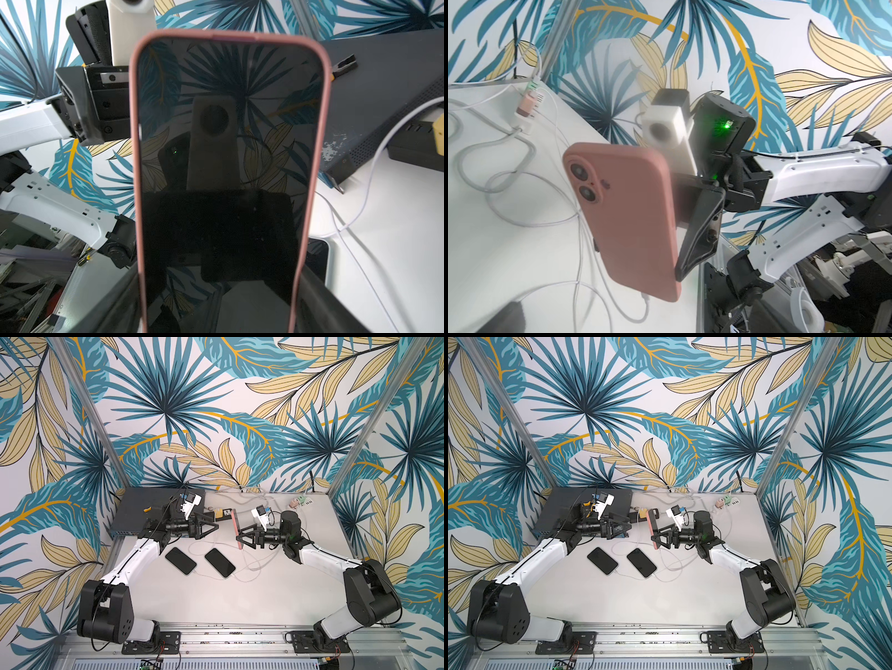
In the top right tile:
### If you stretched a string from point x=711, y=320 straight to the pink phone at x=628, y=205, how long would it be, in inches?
It comes to 19.3 in.

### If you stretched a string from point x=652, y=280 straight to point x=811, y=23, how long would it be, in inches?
It comes to 27.8 in.

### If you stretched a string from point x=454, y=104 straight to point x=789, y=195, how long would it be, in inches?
It comes to 24.9 in.

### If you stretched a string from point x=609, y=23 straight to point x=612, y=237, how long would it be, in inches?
It comes to 27.2 in.

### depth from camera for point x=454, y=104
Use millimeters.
The depth is 418 mm.

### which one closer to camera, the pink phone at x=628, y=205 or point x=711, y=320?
Looks like the pink phone at x=628, y=205.

